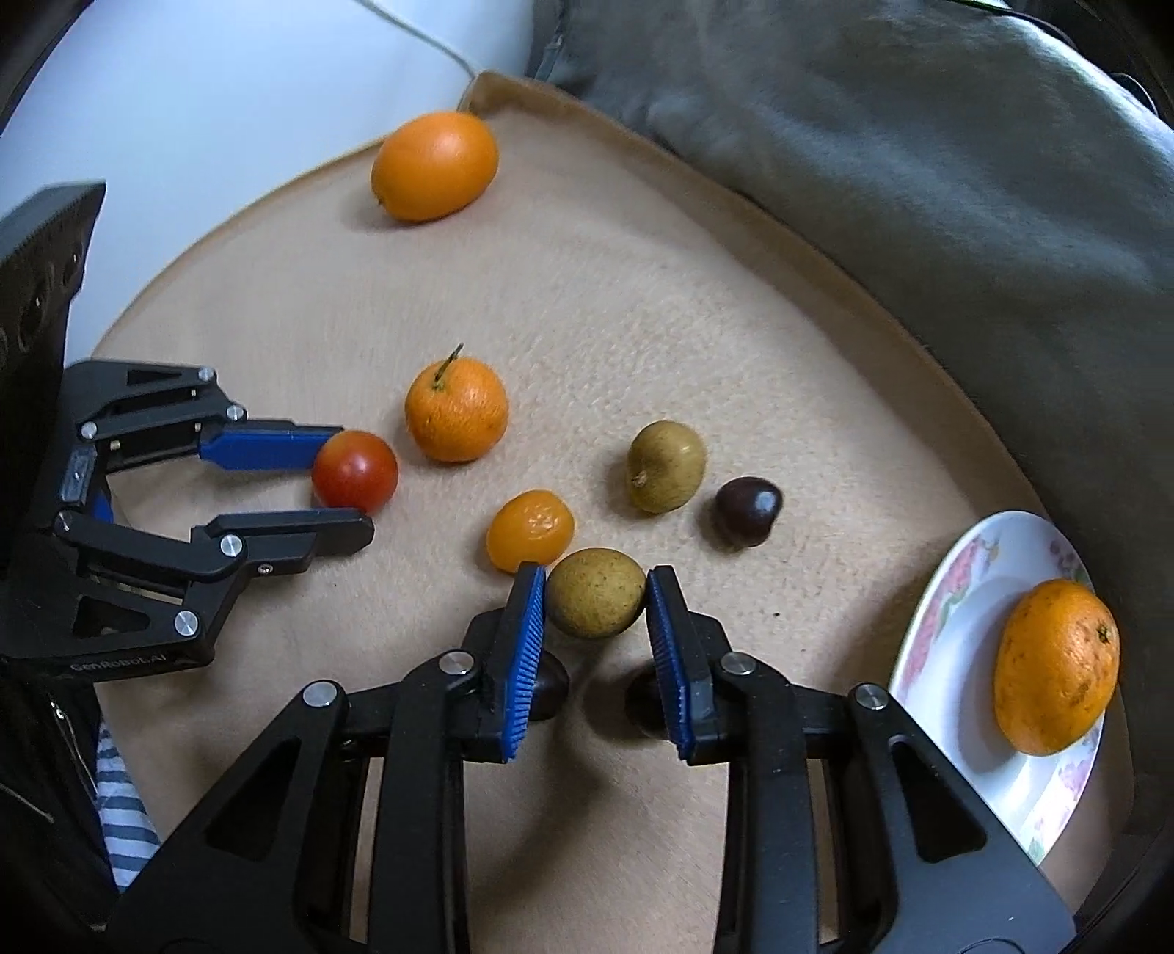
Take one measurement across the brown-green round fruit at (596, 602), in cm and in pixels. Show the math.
True size: about 2.4 cm
Edges: (596, 547), (596, 640)
Apparent size = 640 - 547 = 93 px
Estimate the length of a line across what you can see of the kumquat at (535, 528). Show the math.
True size: about 2.9 cm
Edges: (484, 543), (574, 518)
Apparent size = sqrt((574 - 484)^2 + (543 - 518)^2) = 93 px
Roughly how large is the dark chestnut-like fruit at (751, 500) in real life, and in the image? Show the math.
True size: about 2.0 cm
Edges: (730, 533), (765, 480)
Apparent size = sqrt((765 - 730)^2 + (533 - 480)^2) = 64 px
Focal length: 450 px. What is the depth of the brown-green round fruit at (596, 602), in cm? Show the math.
Depth = focal length * true size / apparent size = 450 * 2.4 / 93 = 11.6 cm
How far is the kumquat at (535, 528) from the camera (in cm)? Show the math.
Depth = focal length * true size / apparent size = 450 * 2.9 / 93 = 14.0 cm
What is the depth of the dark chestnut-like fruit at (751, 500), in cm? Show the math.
Depth = focal length * true size / apparent size = 450 * 2.0 / 64 = 14.1 cm
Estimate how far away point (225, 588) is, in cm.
8.8
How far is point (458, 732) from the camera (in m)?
0.065
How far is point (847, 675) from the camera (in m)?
0.127
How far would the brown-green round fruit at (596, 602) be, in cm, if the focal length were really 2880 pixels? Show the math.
Depth = focal length * true size / apparent size = 2880 * 2.4 / 93 = 74.3 cm
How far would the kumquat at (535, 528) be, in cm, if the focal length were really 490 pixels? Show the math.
Depth = focal length * true size / apparent size = 490 * 2.9 / 93 = 15.3 cm
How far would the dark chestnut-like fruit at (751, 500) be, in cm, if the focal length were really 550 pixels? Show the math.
Depth = focal length * true size / apparent size = 550 * 2.0 / 64 = 17.2 cm
